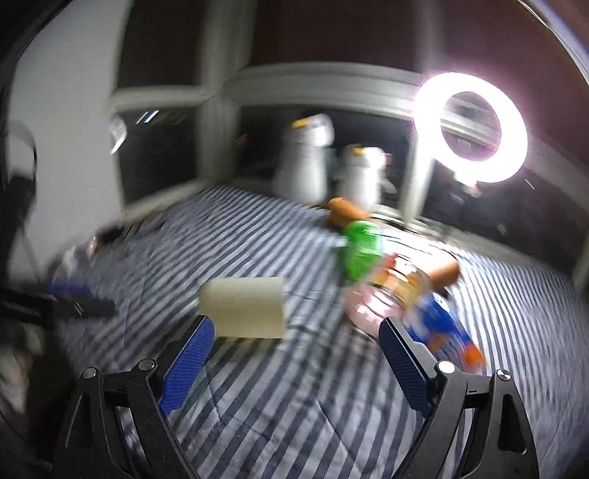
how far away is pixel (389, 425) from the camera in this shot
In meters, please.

Close to 0.174 meters.

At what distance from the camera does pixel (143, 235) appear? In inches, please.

18.1 inches from the camera.

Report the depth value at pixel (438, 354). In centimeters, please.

Pixel (438, 354) sits about 20.7 centimeters away.

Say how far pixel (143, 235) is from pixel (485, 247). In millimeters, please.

Looks like 994 millimeters.

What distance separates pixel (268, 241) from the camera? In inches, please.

Somewhere near 18.5 inches.

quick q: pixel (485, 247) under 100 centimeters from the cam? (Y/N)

Y

